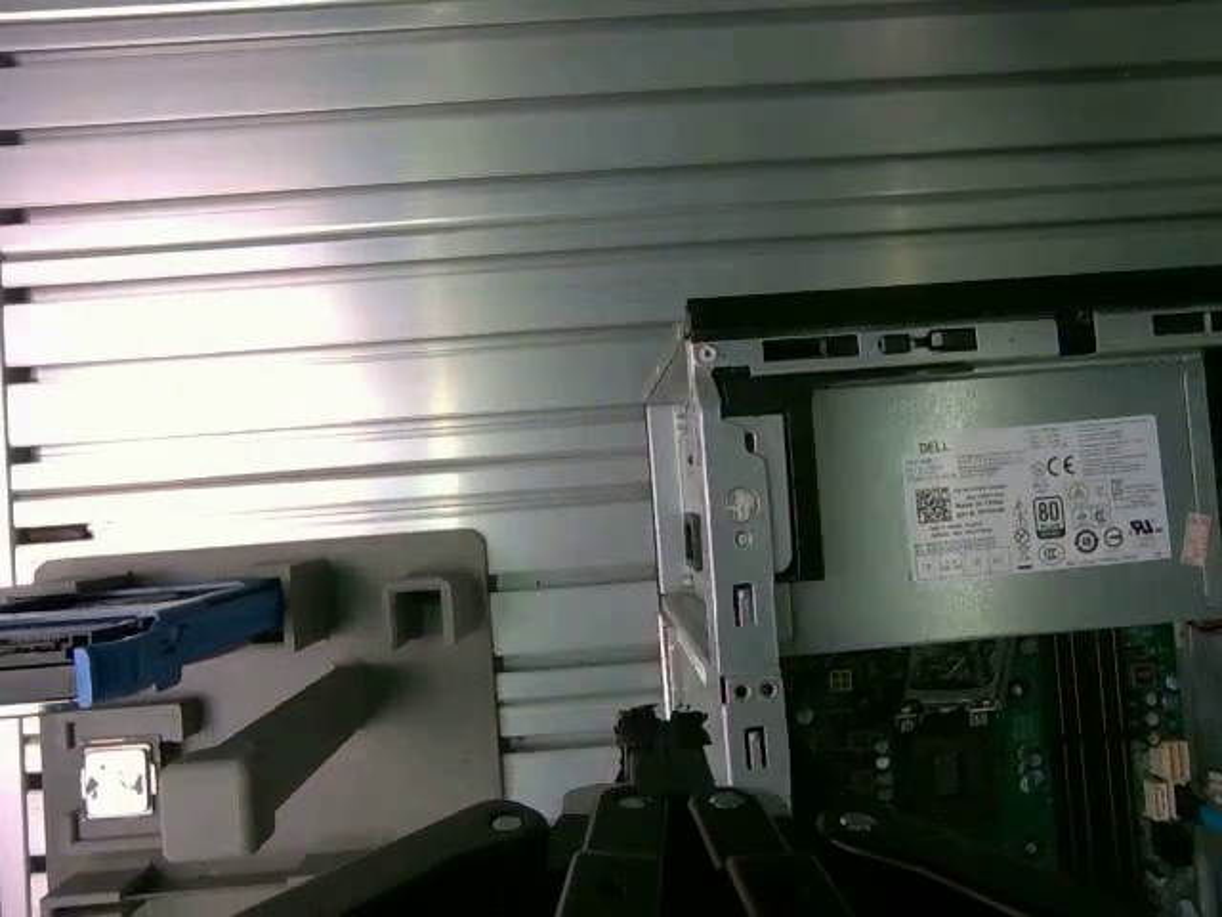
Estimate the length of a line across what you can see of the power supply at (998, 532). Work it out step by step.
True size: about 7.8 cm
Edge pixels: (984, 366), (1008, 634)
Size in pixels = sqrt((1008 - 984)^2 + (634 - 366)^2) = 269 px
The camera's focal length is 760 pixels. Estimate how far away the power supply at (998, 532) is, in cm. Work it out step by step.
Depth = focal length * true size / size in pixels = 760 * 7.8 / 269 = 22.0 cm
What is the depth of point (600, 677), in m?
0.371
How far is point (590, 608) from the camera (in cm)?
37.2
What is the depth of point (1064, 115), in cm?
38.7
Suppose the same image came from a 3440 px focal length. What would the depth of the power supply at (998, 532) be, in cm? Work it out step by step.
Depth = focal length * true size / size in pixels = 3440 * 7.8 / 269 = 99.7 cm
